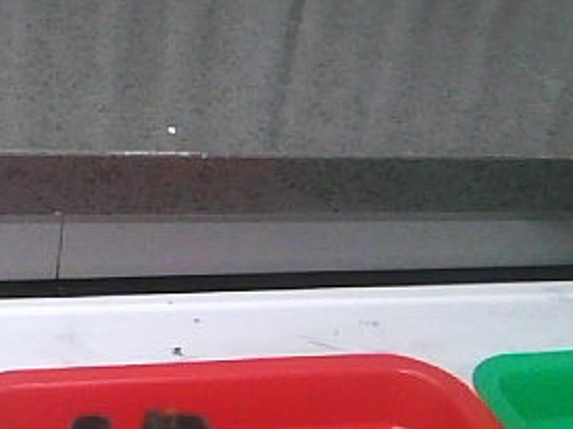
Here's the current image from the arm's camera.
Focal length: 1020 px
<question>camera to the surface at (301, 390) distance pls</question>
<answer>51.8 centimeters</answer>
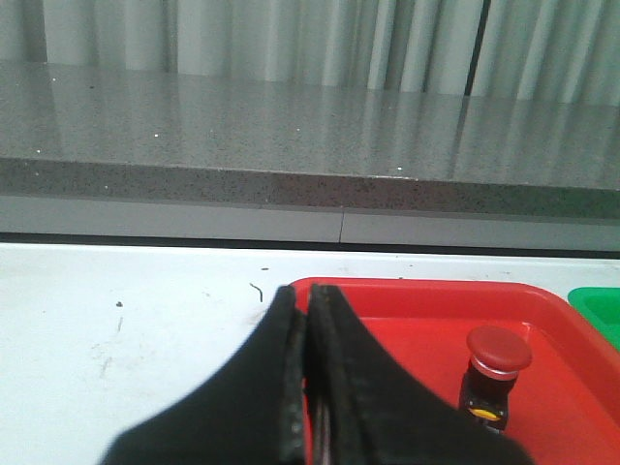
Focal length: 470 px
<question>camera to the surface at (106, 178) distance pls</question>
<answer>50.0 centimeters</answer>
